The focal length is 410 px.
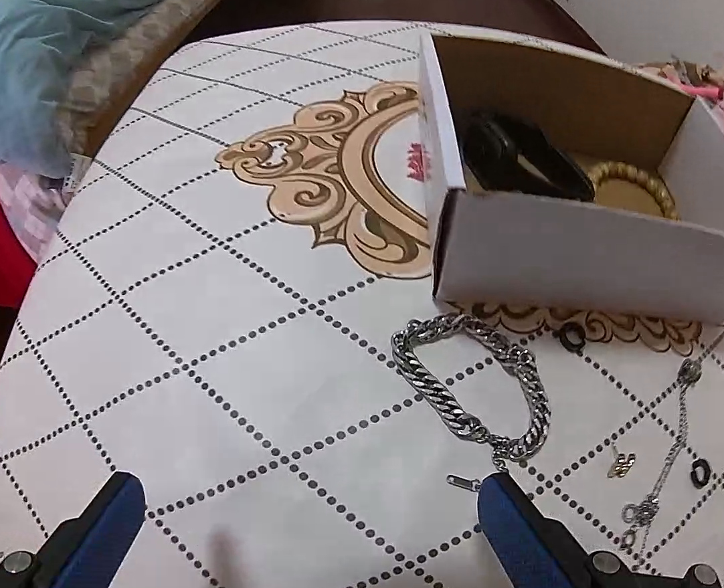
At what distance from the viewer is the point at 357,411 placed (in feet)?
0.522

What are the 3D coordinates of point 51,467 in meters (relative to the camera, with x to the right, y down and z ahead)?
(-0.150, 0.080, 0.145)

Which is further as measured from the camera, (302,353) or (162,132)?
(162,132)

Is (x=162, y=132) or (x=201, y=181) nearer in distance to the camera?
(x=201, y=181)

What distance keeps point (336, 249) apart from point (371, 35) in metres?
0.251

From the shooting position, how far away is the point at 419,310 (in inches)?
7.14

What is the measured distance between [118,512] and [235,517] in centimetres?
6.6

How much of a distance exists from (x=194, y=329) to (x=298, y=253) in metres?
0.062

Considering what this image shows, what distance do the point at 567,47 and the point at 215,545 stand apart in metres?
0.482

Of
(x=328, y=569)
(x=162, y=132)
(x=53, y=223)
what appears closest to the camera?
(x=328, y=569)

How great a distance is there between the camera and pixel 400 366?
6.56 inches

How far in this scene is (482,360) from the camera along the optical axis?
0.552 feet

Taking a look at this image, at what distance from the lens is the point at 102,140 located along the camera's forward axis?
43.9 cm

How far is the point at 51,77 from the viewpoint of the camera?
0.912ft

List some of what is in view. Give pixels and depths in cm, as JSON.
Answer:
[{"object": "white cardboard box", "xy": [606, 263], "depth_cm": 14.2}, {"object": "table", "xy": [238, 337], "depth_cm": 17.7}]

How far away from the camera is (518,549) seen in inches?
3.20

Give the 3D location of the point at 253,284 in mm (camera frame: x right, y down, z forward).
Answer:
(-51, -5, 191)

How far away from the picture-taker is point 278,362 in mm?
171
